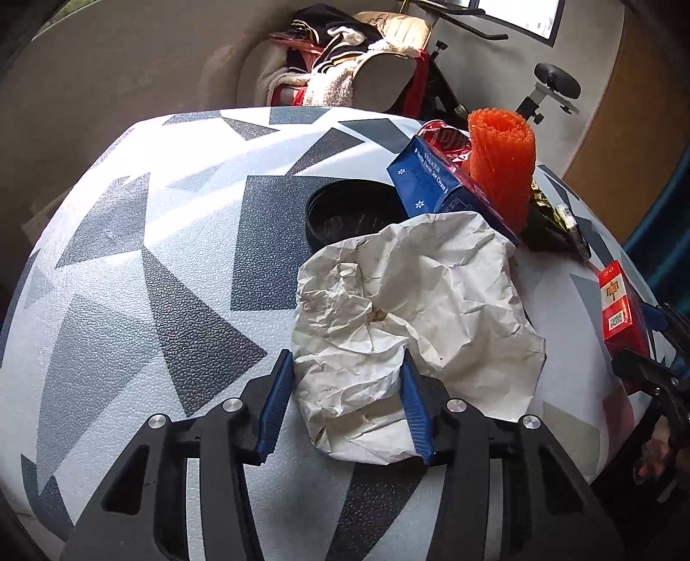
(1) Report the depth value at the black round lid located at column 345, row 212. (Unit: inches)
Solution: 7.8 in
(2) Give me the range from the camera to the patterned table located at column 129, row 258. (Unit: inches)
Solution: 5.8 in
(3) Is the spot at column 306, row 133 set back farther from the camera than the spot at column 325, row 371? (yes/no)
Solution: yes
(4) Checking: how far is the patterned table located at column 129, row 258 from the crumpled white paper wrapper located at column 410, row 319 (inches)?
Solution: 7.7 in
(5) Estimate the camera's range to the crumpled white paper wrapper located at column 410, row 319. (Unit: inches)
Solution: 4.7 in
